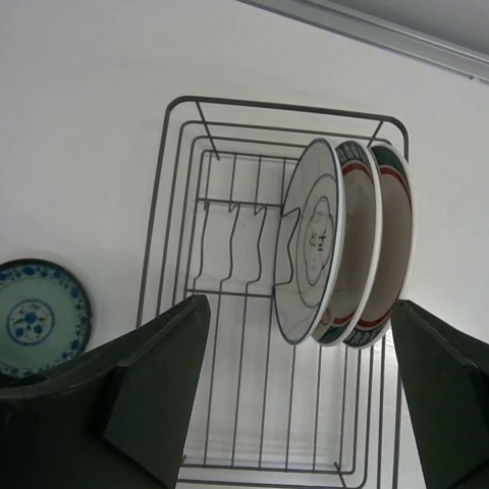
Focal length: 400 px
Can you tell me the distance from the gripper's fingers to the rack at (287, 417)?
36.6 centimeters
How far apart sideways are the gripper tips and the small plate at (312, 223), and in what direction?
1.2 centimeters to the right
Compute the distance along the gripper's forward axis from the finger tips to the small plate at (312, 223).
19.9 centimeters
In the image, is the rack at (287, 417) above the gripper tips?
no
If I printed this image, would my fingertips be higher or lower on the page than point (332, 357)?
higher
